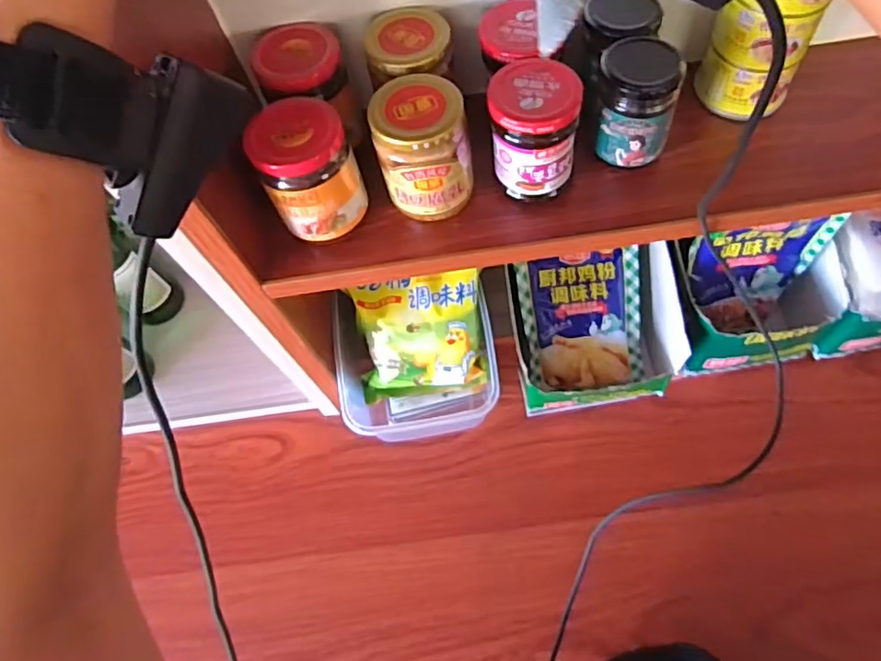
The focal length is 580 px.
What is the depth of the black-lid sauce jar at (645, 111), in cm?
43.7
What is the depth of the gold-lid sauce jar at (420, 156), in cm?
42.4
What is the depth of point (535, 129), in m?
0.405
